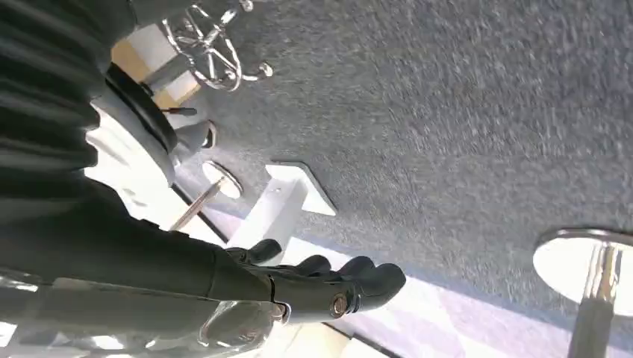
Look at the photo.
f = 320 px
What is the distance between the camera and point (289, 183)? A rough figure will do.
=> The camera is 1.39 m from point (289, 183).
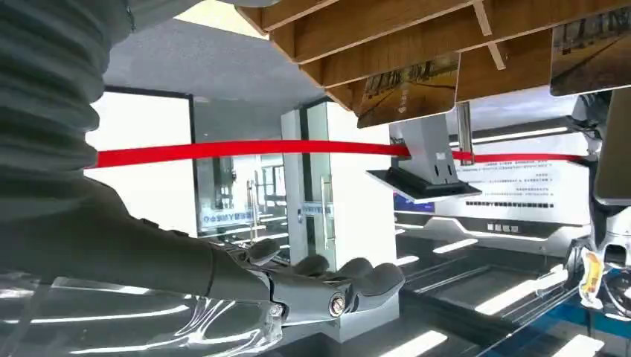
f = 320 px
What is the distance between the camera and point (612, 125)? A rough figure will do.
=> The camera is 0.16 m from point (612, 125).
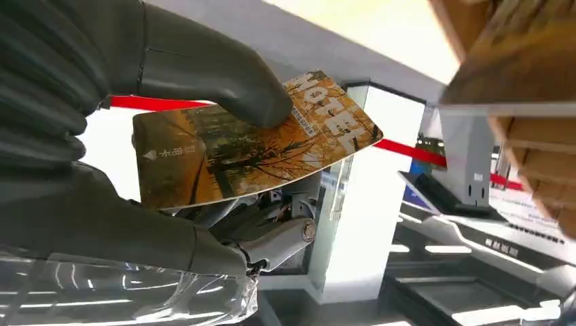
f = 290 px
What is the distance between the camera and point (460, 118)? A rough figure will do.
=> The camera is 1.29 m from point (460, 118).
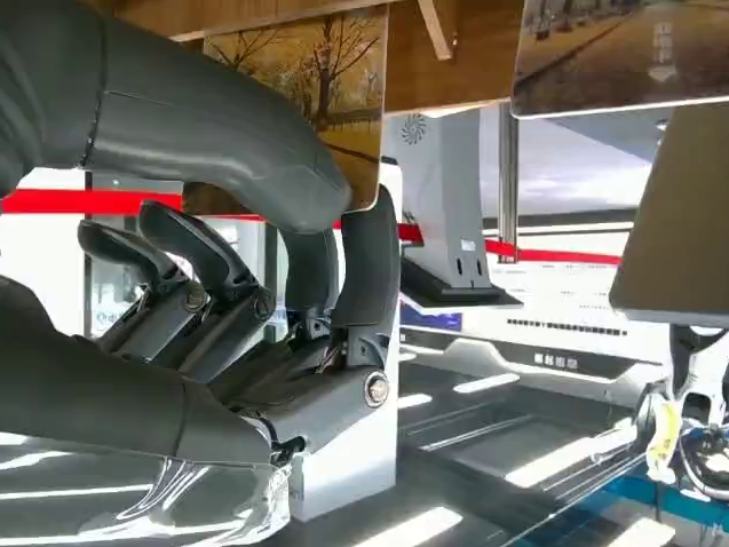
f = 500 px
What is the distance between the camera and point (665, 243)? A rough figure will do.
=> The camera is 0.15 m from point (665, 243).
